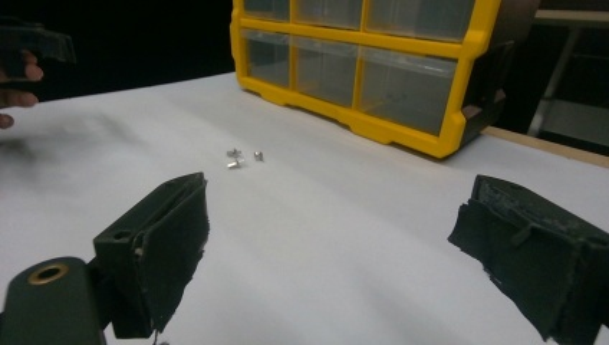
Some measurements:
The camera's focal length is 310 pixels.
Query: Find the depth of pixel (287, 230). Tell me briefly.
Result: Measured from the camera, pixel (287, 230) is 24.1 centimeters away.
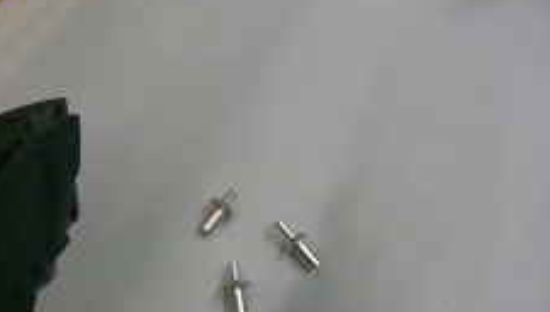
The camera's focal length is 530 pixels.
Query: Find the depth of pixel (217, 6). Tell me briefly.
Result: Measured from the camera, pixel (217, 6) is 24.2 centimeters away.
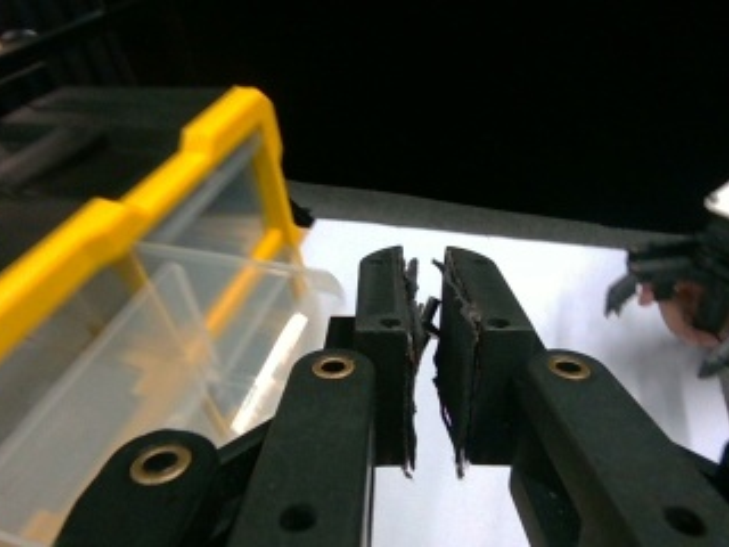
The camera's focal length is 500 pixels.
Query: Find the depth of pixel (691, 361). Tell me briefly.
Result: Measured from the camera, pixel (691, 361) is 49.4 centimeters away.
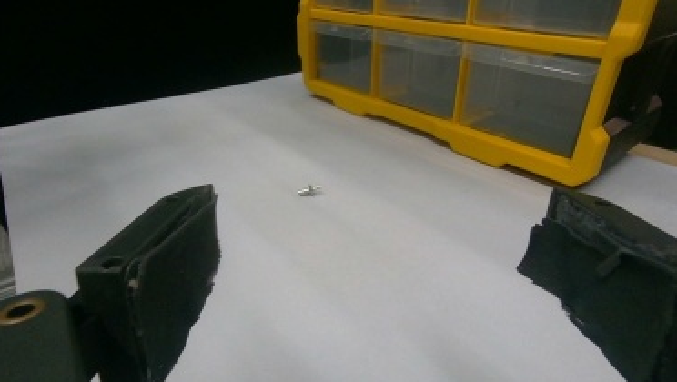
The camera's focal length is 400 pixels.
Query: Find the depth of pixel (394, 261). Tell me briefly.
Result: Measured from the camera, pixel (394, 261) is 25.8 centimeters away.
